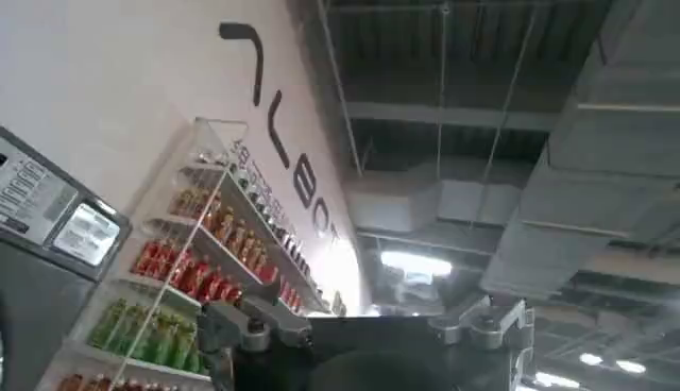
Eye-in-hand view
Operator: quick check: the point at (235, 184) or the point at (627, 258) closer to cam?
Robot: point at (235, 184)
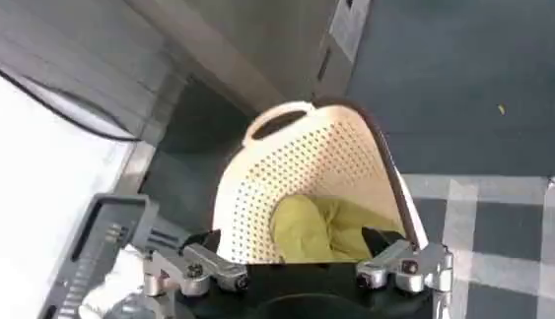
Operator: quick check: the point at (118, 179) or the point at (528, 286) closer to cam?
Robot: point at (528, 286)
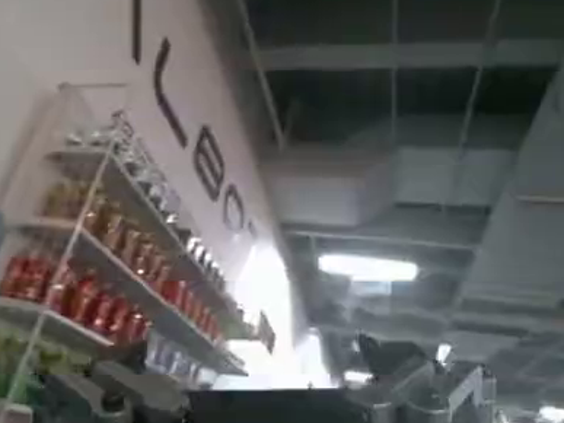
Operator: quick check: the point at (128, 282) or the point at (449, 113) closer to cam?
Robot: point at (128, 282)
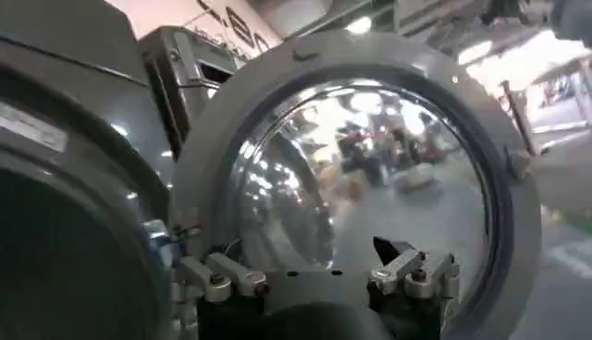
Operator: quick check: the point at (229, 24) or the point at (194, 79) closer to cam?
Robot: point at (194, 79)
